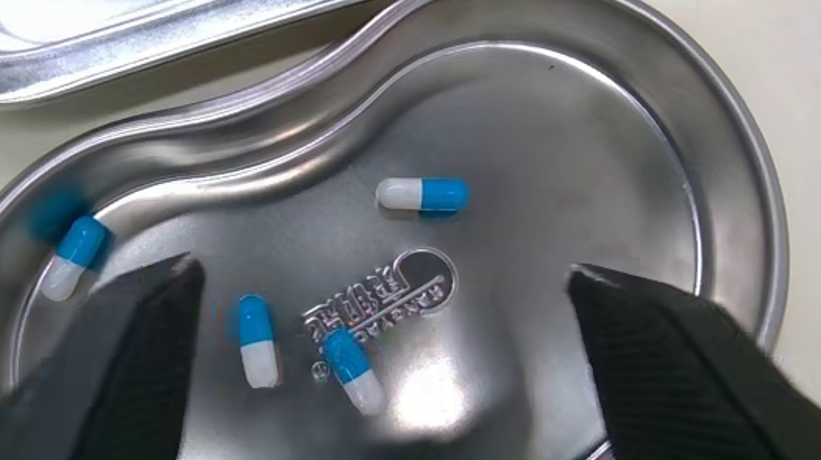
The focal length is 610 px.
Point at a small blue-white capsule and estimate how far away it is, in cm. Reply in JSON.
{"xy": [81, 244], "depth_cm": 13.8}
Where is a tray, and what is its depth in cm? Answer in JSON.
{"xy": [606, 145], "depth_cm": 14.9}
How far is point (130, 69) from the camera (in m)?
0.13
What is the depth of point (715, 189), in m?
0.14
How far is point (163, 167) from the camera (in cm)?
14.0
